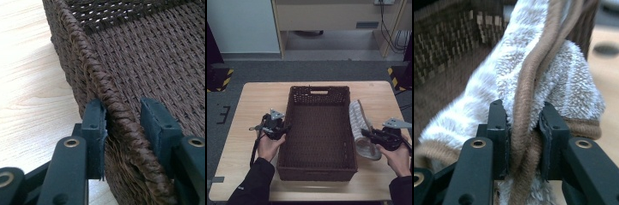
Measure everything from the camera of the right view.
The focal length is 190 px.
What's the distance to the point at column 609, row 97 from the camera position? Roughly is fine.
Looking through the camera, the point at column 609, row 97 is about 28 cm away.
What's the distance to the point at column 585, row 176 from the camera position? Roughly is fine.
Looking through the camera, the point at column 585, row 176 is about 6 cm away.
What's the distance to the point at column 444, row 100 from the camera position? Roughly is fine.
Looking through the camera, the point at column 444, row 100 is about 30 cm away.
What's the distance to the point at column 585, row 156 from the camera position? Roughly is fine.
Looking through the camera, the point at column 585, row 156 is about 6 cm away.
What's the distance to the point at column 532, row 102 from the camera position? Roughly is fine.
Looking through the camera, the point at column 532, row 102 is about 9 cm away.
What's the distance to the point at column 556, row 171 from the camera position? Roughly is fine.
Looking through the camera, the point at column 556, row 171 is about 8 cm away.
